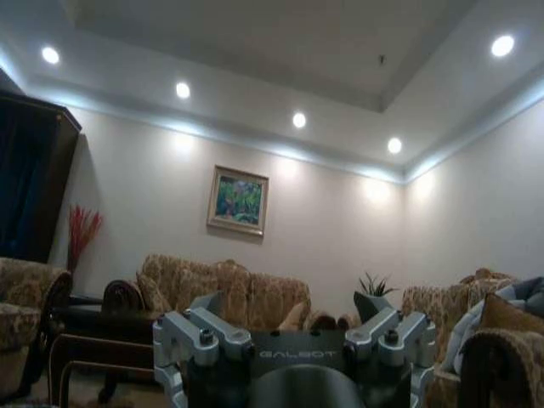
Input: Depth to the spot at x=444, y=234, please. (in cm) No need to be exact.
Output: 332 cm
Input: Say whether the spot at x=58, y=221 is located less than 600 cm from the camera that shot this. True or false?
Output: true
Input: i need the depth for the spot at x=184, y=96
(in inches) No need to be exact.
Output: 139 in
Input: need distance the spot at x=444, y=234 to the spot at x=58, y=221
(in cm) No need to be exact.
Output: 470 cm
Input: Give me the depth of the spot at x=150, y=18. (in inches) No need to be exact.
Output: 108 in
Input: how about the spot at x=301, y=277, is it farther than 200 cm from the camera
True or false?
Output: true
